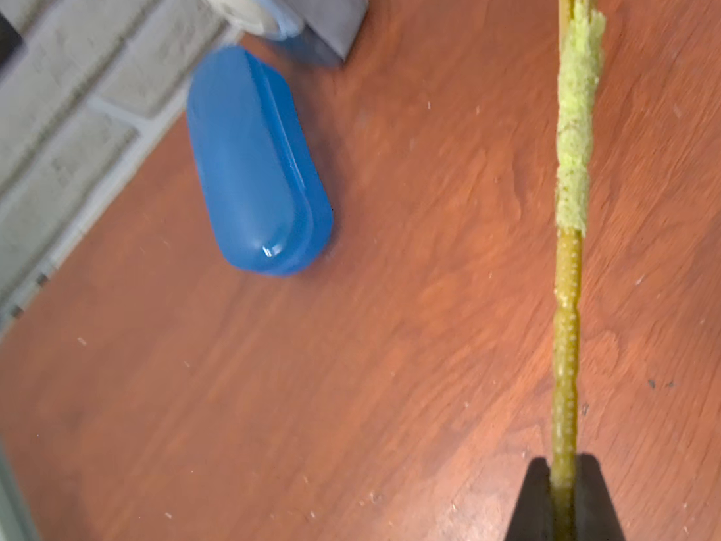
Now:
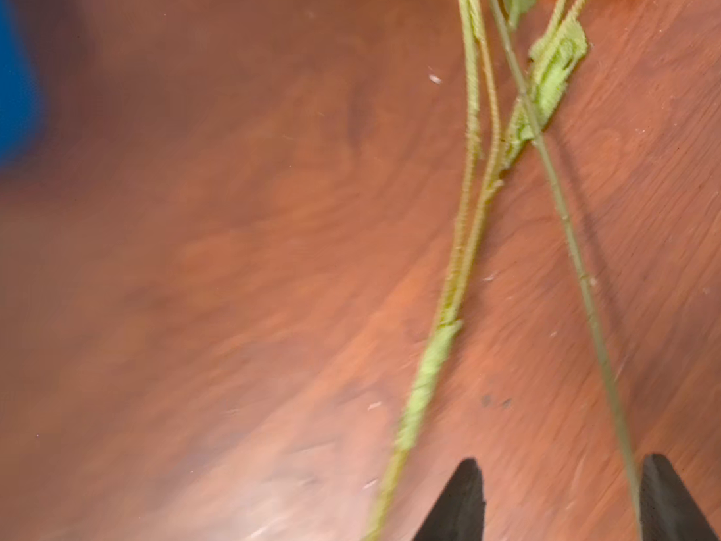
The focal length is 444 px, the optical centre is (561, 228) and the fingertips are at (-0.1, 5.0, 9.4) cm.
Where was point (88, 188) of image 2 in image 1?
[362, 261]
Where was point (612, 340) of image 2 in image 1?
out of view
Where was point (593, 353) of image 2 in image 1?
out of view
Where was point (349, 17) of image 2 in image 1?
[503, 104]
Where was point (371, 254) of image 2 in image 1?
[544, 276]
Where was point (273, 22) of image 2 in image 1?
[455, 122]
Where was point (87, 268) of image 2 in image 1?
[368, 314]
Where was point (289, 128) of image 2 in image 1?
[475, 194]
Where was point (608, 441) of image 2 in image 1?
out of view
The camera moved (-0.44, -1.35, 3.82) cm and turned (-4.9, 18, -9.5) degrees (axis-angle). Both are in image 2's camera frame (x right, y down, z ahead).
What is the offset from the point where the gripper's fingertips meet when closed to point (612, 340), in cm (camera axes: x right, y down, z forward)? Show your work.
In image 1: out of view, so can't triangulate
Depth ≈ 18.8 cm
Right of the camera ≈ 2.2 cm
Down from the camera ≈ 4.4 cm
From the fingertips = (right, down, depth) - fingertips = (2.2, 4.4, 18.8) - (-0.1, 5.0, 9.4) = (2.3, -0.6, 9.4) cm
Between the fingers? no
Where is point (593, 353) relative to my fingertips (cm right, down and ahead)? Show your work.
In image 1: out of view, so can't triangulate
Depth ≈ 18.6 cm
Right of the camera ≈ 1.3 cm
Down from the camera ≈ 4.9 cm
From the fingertips = (right, down, depth) - fingertips = (1.3, 4.9, 18.6) - (-0.1, 5.0, 9.4) = (1.4, -0.1, 9.2) cm
Between the fingers? no
